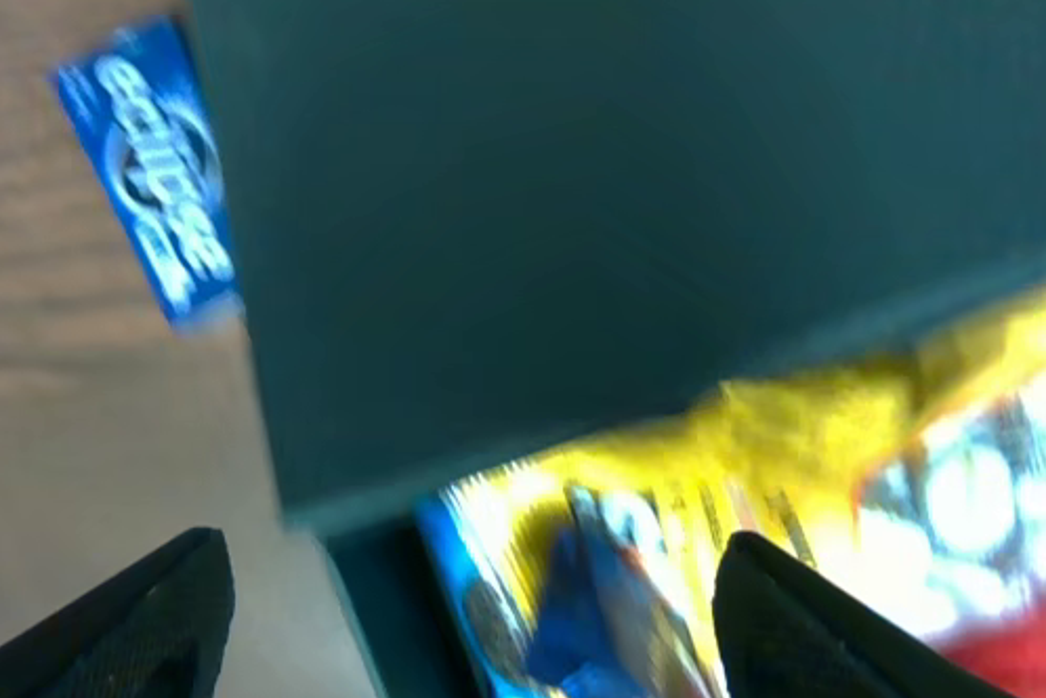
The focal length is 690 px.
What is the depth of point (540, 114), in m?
0.135
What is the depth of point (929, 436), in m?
0.143
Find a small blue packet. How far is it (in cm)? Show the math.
Position in the image: (129, 91)
Endpoints: (109, 41), (220, 318)
Size in pixels = sqrt((220 - 109)^2 + (318 - 41)^2) = 298 px
True size ≈ 7.9 cm
Depth = focal length * true size / size in pixels = 690 * 7.9 / 298 = 18.3 cm
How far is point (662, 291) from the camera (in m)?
0.120
